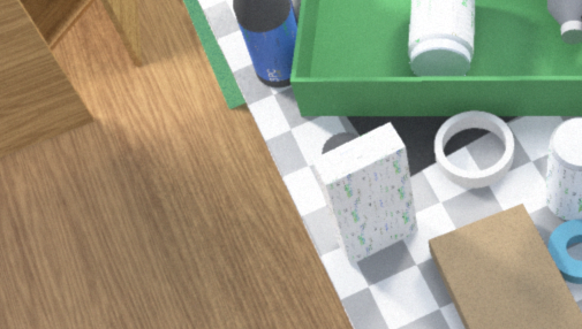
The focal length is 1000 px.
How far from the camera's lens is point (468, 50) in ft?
3.944

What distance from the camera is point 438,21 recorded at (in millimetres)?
1196

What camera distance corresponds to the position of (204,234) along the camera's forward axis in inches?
77.77

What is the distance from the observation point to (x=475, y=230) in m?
1.100

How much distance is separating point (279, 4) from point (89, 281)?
96.8 centimetres

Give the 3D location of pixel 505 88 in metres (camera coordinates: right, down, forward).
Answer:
(0.249, -0.089, 1.158)

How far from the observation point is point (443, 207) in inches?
45.63

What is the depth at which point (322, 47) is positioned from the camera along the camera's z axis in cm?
130.7

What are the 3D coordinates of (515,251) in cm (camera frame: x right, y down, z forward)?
(24.5, 9.5, 107.8)

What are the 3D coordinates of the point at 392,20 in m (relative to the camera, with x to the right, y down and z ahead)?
(0.132, -0.189, 1.310)

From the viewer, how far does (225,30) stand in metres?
1.355

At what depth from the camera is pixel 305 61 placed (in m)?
1.261

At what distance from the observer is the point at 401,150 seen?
3.263ft
